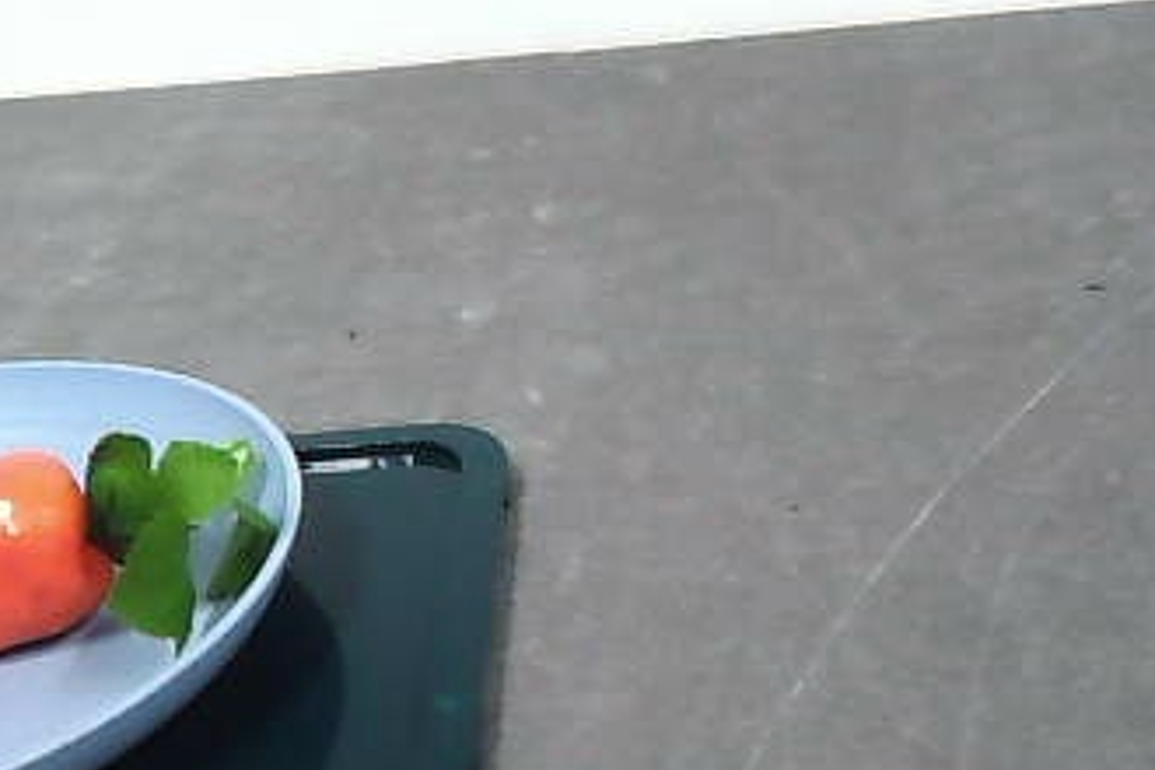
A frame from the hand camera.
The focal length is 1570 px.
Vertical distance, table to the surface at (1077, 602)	0 mm
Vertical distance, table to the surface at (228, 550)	35 mm
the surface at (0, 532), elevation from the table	42 mm
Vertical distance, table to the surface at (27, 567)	35 mm
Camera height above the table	211 mm
